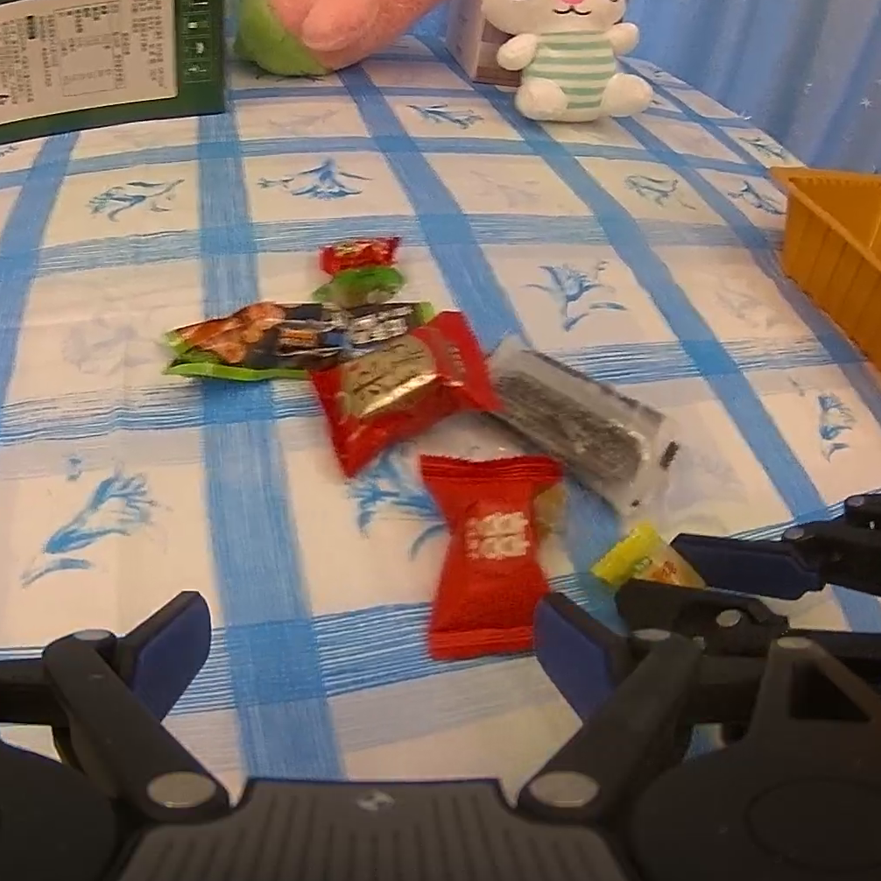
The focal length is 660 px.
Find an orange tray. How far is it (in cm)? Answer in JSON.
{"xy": [870, 256], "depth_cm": 28.9}
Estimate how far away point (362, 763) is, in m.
0.175
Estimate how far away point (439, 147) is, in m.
0.419
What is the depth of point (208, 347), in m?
0.253
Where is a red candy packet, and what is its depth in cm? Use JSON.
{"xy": [490, 588], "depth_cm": 19.6}
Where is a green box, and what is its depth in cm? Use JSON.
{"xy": [92, 34], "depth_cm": 35.8}
